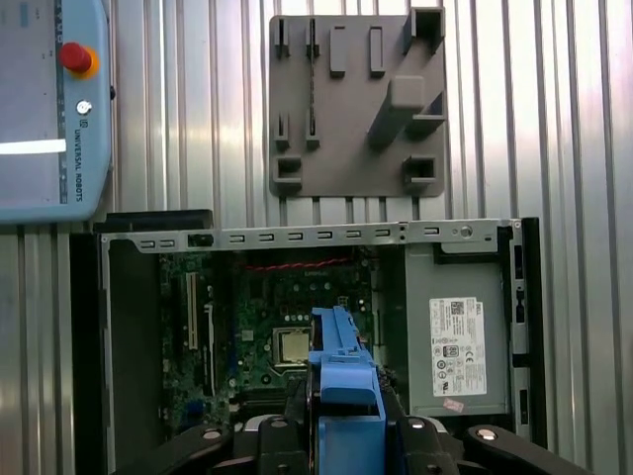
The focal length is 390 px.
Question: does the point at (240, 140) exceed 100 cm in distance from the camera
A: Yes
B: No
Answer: B

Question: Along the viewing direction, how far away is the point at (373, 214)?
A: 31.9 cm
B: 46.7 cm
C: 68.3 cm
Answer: B

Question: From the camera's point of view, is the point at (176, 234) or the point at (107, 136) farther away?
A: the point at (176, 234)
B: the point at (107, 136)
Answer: B

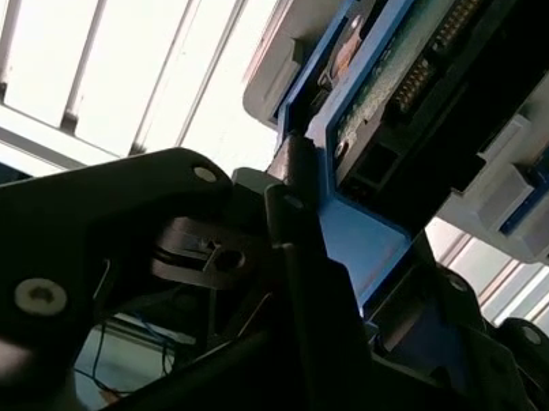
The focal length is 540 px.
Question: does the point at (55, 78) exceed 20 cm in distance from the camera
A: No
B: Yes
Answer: B

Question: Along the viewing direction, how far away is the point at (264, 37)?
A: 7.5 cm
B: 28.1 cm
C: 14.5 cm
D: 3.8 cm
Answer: B

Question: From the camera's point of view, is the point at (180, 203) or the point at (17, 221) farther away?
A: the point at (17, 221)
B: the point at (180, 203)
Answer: B

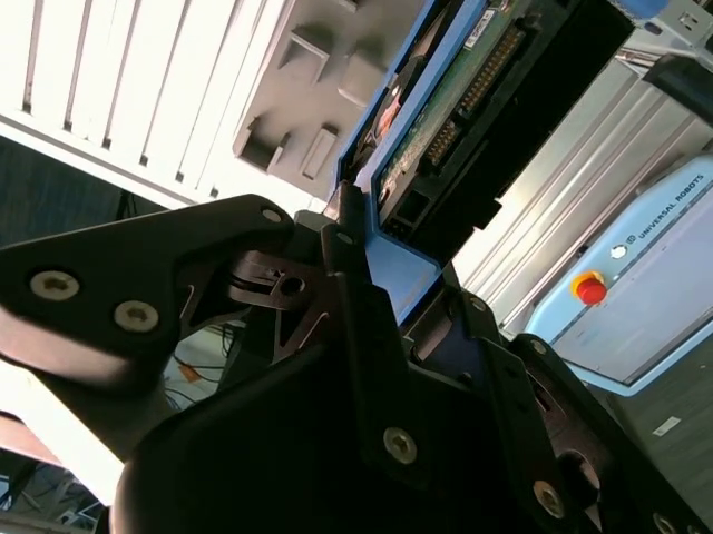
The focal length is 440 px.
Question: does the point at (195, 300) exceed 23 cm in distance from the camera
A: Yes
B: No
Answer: B

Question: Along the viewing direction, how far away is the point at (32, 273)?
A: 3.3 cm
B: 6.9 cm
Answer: B

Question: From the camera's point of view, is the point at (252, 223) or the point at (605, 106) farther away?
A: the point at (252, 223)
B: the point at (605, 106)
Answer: B

